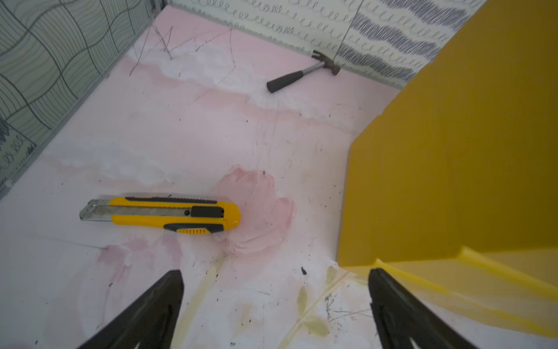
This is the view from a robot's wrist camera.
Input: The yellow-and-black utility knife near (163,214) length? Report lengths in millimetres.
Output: 163 millimetres
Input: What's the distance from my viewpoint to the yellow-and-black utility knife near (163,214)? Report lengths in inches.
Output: 8.4 inches
